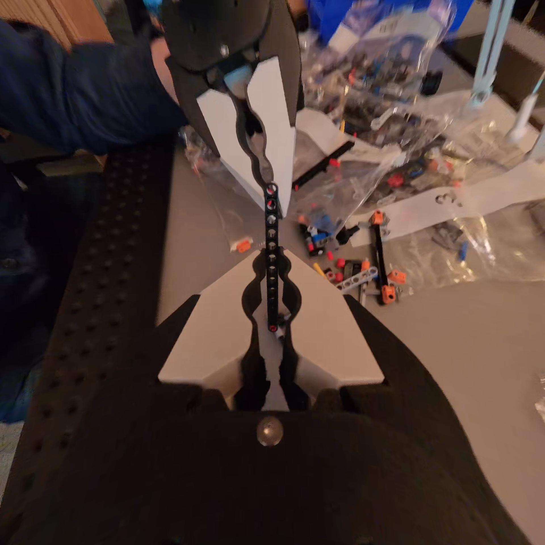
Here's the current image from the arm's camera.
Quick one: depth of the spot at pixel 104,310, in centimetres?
21.9 cm
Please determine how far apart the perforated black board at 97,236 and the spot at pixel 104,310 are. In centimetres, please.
10.3 cm
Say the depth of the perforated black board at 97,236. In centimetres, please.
26.7 cm
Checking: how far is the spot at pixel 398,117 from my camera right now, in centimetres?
27.7 cm
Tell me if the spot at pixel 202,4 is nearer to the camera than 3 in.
nope
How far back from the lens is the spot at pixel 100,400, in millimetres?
58 mm
